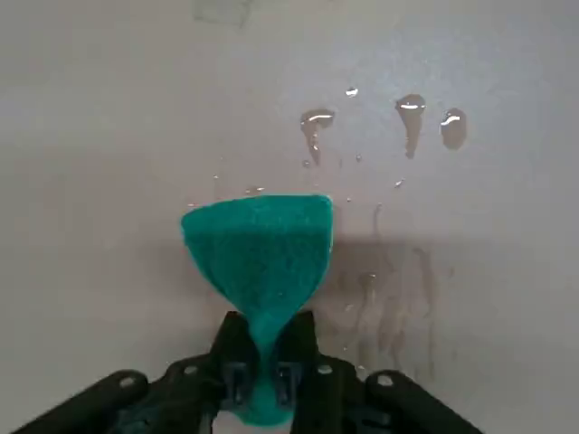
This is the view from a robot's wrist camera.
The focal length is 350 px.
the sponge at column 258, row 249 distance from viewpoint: 5.0 inches
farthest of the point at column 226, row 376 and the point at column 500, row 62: the point at column 500, row 62
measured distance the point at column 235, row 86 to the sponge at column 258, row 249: 3.8 inches
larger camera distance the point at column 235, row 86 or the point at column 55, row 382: the point at column 55, row 382
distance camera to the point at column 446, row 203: 6.6 inches
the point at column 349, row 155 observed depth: 6.8 inches
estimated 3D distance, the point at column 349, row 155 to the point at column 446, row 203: 2.1 inches
